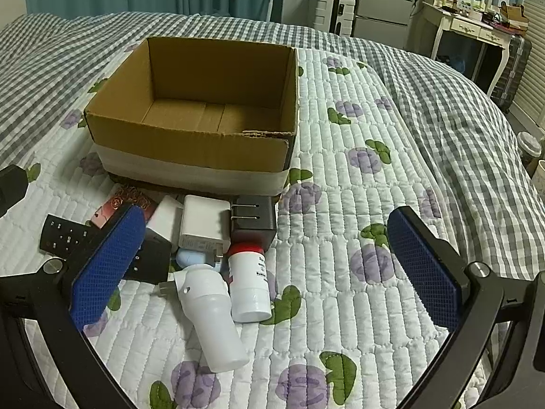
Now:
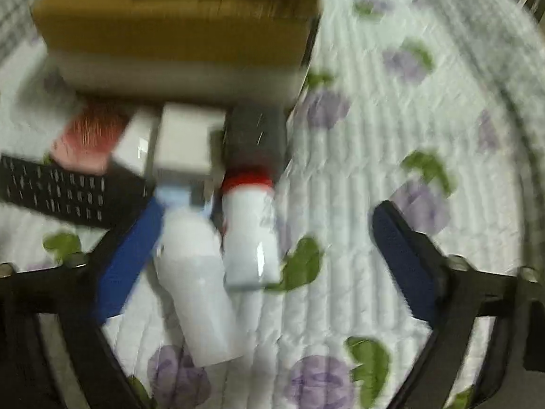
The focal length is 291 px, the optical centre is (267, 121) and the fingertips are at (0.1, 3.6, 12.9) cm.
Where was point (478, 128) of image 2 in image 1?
[423, 202]
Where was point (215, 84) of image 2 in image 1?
[222, 181]
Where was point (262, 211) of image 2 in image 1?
[257, 269]
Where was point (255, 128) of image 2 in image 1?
[251, 213]
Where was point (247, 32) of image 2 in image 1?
[243, 146]
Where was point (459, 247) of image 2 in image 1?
[405, 289]
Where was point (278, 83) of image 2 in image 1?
[267, 181]
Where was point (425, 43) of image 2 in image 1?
[383, 142]
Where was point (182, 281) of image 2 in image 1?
[200, 312]
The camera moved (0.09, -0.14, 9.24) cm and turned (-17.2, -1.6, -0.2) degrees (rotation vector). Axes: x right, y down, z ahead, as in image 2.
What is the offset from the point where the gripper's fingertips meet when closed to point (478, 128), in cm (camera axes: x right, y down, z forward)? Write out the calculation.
Same point in image 1: (423, 202)
Lens distortion: too large to triangulate
Depth ~ 20.7 cm
Right of the camera ~ 18.6 cm
Down from the camera ~ 0.7 cm
Offset = (right, down, depth) - fingertips = (18.6, 0.7, 20.7) - (0.1, 3.6, 12.9) = (18.5, -2.9, 7.8) cm
Between the fingers? no
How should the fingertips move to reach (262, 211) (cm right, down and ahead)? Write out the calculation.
Same point in image 1: (257, 269)
Lens distortion: too large to triangulate
Depth ~ 18.2 cm
Right of the camera ~ -0.3 cm
Down from the camera ~ 5.8 cm
Offset = (right, down, depth) - fingertips = (-0.3, 5.8, 18.2) - (0.1, 3.6, 12.9) = (-0.4, 2.2, 5.3) cm
Between the fingers? no
